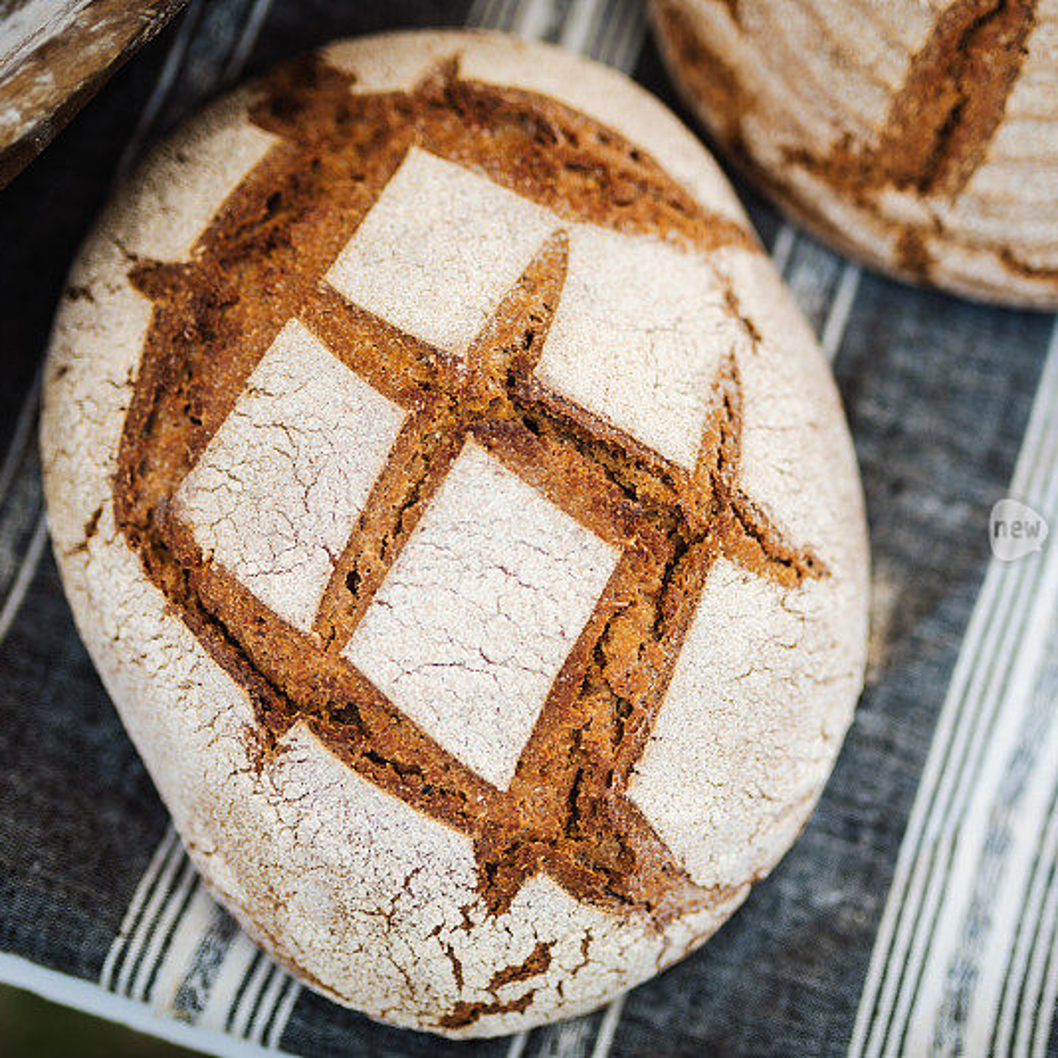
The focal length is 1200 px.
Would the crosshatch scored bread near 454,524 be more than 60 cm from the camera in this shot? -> Nope.
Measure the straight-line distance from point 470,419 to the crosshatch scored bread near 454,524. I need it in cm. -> 2.7 cm.
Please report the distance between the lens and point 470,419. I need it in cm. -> 30.6 cm.
